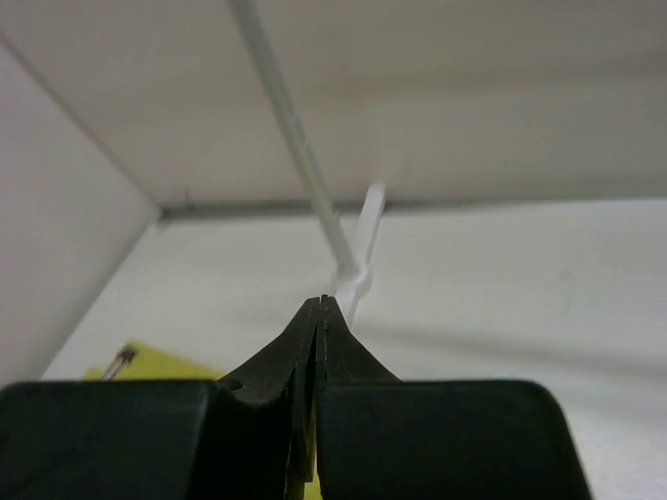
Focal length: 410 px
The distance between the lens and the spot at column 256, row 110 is 654 mm.
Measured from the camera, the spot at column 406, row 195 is 702 mm away.
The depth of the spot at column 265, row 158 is 731 mm.
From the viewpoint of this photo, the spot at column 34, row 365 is 741 mm away.
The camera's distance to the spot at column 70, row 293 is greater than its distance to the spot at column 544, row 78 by 300 mm.
